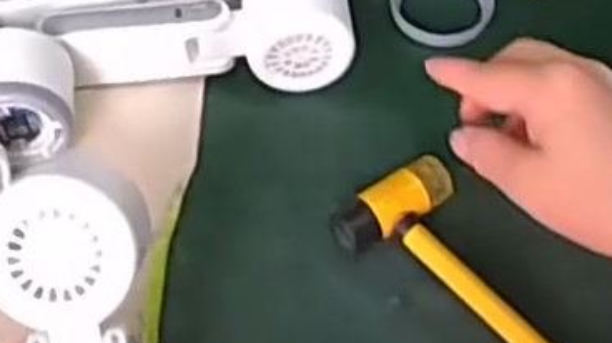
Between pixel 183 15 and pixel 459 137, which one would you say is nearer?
pixel 459 137

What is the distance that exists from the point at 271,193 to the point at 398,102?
0.293 ft

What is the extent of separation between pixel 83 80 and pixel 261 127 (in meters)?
0.101

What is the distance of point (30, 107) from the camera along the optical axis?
516 millimetres

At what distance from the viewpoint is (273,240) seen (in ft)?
1.739

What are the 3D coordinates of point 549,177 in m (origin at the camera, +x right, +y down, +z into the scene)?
(0.096, 0.002, 0.416)

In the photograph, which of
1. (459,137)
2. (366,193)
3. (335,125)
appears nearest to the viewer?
(459,137)

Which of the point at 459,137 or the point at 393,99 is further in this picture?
the point at 393,99

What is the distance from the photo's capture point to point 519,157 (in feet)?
1.395

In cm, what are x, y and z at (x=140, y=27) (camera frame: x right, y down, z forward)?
(-8.9, -7.8, 56.1)

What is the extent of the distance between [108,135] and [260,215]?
0.308 feet

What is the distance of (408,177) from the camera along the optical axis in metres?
0.518

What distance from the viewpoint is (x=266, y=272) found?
515 mm

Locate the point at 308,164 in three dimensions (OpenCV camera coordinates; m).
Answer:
(0.001, -0.004, 0.560)

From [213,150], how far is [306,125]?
0.176ft

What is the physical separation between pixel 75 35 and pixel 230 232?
5.41 inches

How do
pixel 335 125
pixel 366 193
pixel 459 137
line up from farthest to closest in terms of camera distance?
1. pixel 335 125
2. pixel 366 193
3. pixel 459 137

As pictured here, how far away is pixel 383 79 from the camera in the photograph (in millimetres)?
584

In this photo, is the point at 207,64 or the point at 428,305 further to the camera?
the point at 207,64

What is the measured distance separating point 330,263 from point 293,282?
21 millimetres

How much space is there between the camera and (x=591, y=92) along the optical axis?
40.9 cm

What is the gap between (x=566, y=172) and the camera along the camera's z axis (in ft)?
1.351

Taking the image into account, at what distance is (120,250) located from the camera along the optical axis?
37.1 cm
